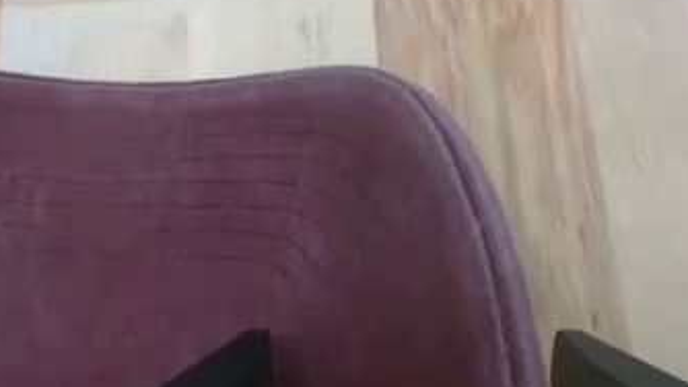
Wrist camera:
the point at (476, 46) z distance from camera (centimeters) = 15.8
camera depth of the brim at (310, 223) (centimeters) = 12.3
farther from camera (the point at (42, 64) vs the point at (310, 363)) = point at (42, 64)
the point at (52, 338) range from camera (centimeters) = 12.1
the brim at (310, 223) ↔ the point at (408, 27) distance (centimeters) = 6.1
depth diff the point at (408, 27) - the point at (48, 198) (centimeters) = 3.2
